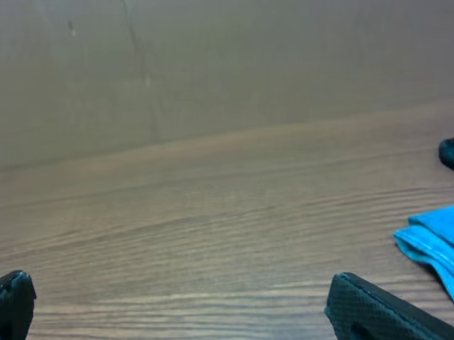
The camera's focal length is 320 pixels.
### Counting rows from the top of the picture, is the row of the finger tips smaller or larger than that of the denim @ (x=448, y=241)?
larger

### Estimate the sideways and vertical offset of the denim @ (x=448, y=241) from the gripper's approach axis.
right 227 millimetres, down 93 millimetres

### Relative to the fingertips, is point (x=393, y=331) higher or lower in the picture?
lower

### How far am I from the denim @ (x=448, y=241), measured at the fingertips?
around 287 millimetres

